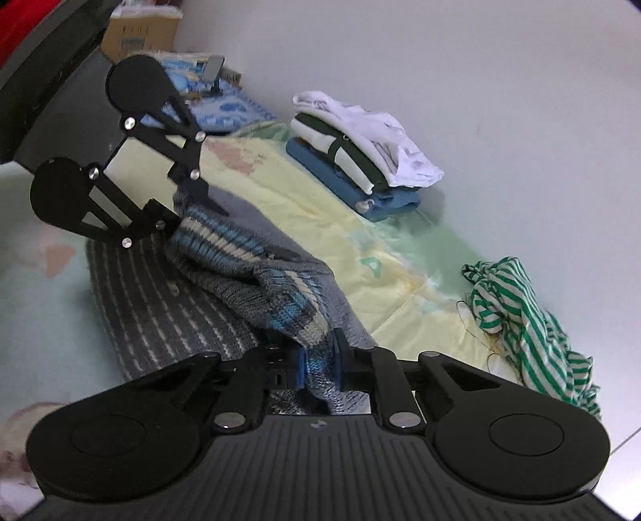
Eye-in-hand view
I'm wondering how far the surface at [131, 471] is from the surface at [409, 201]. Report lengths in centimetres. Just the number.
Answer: 55.8
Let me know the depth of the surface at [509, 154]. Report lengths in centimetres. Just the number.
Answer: 46.1
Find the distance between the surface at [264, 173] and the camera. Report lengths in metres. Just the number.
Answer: 0.451
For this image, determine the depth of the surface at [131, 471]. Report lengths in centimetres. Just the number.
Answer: 3.5
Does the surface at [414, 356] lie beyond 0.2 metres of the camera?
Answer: yes
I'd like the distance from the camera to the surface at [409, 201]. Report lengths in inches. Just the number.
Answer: 21.0
